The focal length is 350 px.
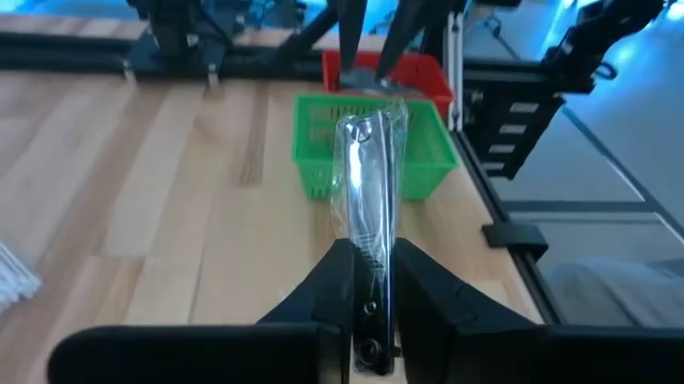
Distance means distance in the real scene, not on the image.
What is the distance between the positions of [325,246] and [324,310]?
9.72 inches

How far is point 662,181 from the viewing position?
5.958 feet

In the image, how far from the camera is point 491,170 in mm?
654

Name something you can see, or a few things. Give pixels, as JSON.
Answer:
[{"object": "clear-wrapped metal packet", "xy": [368, 203]}]

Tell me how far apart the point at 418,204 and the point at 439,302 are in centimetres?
29.4

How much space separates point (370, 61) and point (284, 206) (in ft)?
0.828

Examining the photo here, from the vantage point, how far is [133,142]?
1.242ft

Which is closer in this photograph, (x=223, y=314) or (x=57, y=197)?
(x=223, y=314)

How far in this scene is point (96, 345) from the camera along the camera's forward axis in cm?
3.4

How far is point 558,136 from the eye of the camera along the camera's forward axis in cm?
204.5

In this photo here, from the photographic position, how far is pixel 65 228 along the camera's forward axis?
29.4 centimetres

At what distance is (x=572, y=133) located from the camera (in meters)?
2.070

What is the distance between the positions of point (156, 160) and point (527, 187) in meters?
1.717

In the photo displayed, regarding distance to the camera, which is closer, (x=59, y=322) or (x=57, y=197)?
(x=59, y=322)

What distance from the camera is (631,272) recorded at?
57.7cm

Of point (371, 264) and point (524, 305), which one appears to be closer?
point (371, 264)

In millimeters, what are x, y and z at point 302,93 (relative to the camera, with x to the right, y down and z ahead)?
(-58, -143, 485)

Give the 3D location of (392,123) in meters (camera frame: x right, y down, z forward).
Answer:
(0.017, -0.026, 0.125)
